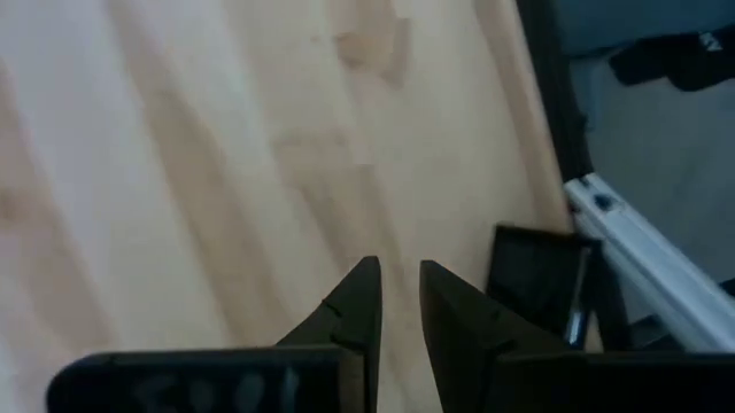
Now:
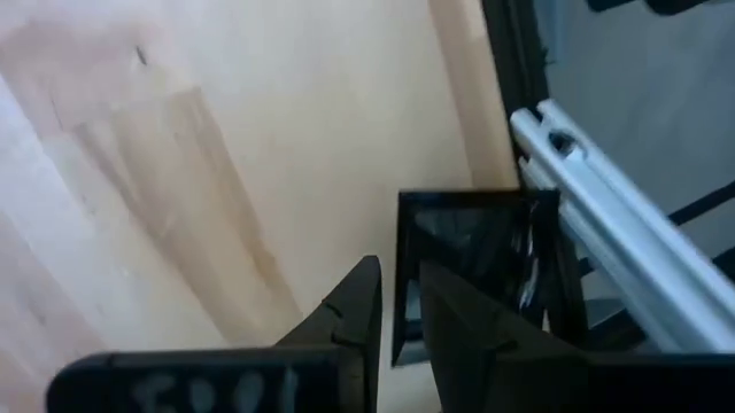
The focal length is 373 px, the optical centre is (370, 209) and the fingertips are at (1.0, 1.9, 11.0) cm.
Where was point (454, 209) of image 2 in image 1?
[528, 241]
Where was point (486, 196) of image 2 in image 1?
[549, 236]
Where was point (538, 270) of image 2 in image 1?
[589, 297]
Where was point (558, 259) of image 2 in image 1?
[606, 290]
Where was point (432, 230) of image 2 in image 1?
[513, 256]
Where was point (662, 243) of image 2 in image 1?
[685, 274]
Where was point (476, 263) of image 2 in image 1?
[542, 287]
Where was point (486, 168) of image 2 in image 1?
[548, 215]
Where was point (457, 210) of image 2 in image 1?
[530, 242]
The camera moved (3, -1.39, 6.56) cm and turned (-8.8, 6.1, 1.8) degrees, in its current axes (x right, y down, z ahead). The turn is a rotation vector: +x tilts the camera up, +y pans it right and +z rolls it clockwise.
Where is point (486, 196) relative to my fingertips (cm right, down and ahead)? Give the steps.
Same point in image 1: (549, 236)
Lens distortion: small
Corrected for the turn = (549, 236) rotated by (8.8, -6.1, -1.8) degrees = (502, 174)
Shift in y = 174 − 196 = -22 px
Pixels from centre = 174 − 209 = -35 px
Depth = (focal length × move down − pixels from centre × move ahead) / shift = (373 × (-1.39) − (-35) × 6.56) / (-22) = (-518.47 − (-229.6)) / (-22) = -288.87 / (-22) = 13.1 cm
Right of the camera = (x − centre x) × depth / focal length = (486 − 370) × 13.1 / 373 = 4.1 cm
Down from the camera = (y − centre y) × depth / focal length = (196 − 209) × 13.1 / 373 = -0.5 cm
From the fingertips = (right, down, depth) − fingertips = (4.1, -0.5, 13.1) − (1.0, 1.9, 11.0) = (3.1, -2.4, 2.1) cm
Between the fingers? no
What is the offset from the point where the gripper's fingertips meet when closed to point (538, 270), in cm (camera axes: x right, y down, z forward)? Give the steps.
Same point in image 1: (589, 297)
Lens distortion: small
Corrected for the turn = (589, 297) rotated by (8.8, -6.1, -1.8) degrees = (536, 229)
Shift in y = 229 − 270 = -41 px
Pixels from centre = 229 − 209 = 20 px
Depth = (focal length × move down − pixels from centre × move ahead) / shift = (373 × (-1.39) − 20 × 6.56) / (-41) = (-518.47 − 131.2) / (-41) = -649.67 / (-41) = 15.8 cm
Right of the camera = (x − centre x) × depth / focal length = (538 − 370) × 15.8 / 373 = 7.1 cm
Down from the camera = (y − centre y) × depth / focal length = (270 − 209) × 15.8 / 373 = 2.6 cm
From the fingertips = (right, down, depth) − fingertips = (7.1, 2.6, 15.8) − (1.0, 1.9, 11.0) = (6.1, 0.7, 4.8) cm
Between the fingers? no
